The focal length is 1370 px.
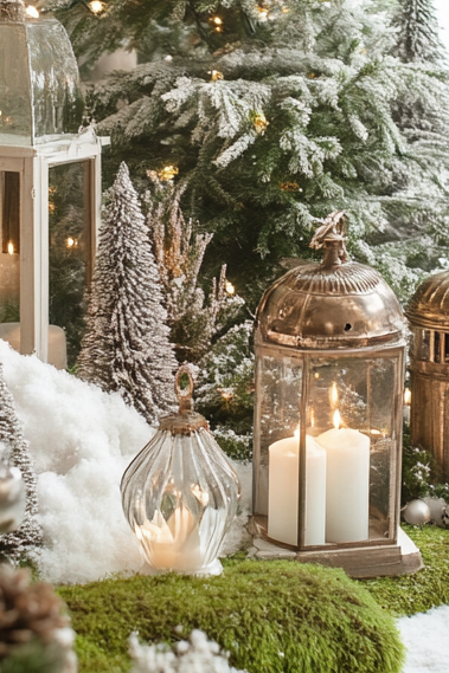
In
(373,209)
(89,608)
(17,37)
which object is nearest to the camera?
(89,608)

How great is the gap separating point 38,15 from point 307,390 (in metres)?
0.71

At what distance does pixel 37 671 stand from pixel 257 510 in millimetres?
996

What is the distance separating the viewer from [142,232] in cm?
207

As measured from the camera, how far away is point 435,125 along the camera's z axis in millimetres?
2645

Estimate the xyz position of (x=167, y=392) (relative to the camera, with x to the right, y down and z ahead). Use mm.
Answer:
(-88, 84, 2122)

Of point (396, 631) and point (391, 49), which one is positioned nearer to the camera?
point (396, 631)

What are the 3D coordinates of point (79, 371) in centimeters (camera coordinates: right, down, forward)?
(-22, 5, 209)

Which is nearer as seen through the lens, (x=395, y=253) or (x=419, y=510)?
(x=419, y=510)

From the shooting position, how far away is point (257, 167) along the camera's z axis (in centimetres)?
229

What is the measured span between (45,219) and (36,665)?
113 centimetres

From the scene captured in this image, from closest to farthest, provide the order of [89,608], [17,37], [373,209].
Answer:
[89,608]
[17,37]
[373,209]

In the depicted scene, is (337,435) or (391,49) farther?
(391,49)

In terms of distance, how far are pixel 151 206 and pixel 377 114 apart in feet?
1.42

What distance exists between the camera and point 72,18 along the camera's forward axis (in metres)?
2.44

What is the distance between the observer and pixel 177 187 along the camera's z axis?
235 centimetres

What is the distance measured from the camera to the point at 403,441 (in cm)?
219

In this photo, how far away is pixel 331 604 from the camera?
64.2 inches

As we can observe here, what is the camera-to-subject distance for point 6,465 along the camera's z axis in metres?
1.36

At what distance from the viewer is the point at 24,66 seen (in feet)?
6.41

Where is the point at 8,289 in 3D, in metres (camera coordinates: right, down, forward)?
(-0.32, -0.07, 2.01)

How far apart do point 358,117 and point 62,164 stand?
1.87 ft

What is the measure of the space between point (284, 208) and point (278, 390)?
1.97ft
